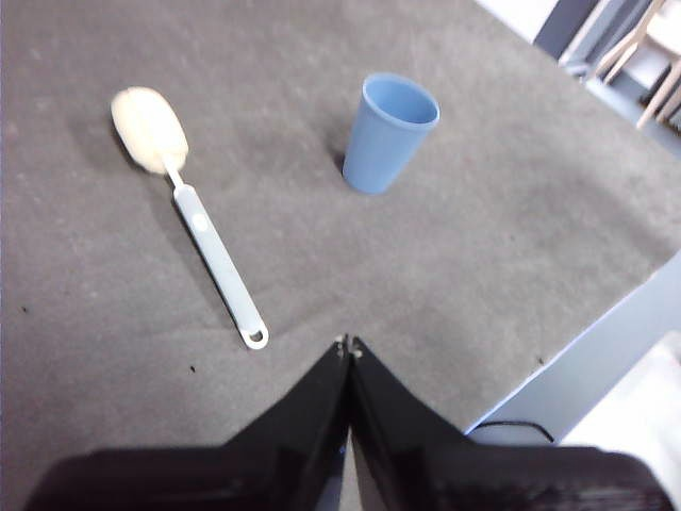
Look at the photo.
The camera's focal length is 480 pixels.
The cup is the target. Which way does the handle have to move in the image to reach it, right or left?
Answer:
right
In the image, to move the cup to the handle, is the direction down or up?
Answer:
down
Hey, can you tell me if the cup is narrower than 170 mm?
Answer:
yes
